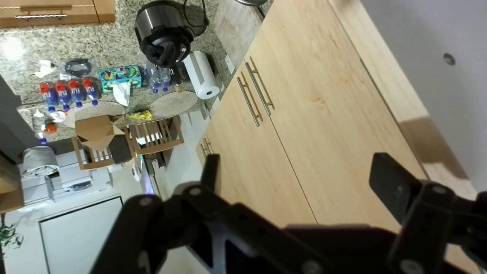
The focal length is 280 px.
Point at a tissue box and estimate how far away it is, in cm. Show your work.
Pixel: (114, 75)
Opposite edges: (101, 81), (140, 75)
Apparent span = √((140 − 101)² + (81 − 75)²) = 39 px
Physical span ≈ 22.2 cm
Distance from the camera = focal length × physical span / apparent span = 280 × 22.2 / 39 = 159.4 cm
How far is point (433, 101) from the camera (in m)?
0.466
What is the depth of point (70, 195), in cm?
437.0
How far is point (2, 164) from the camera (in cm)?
350.8
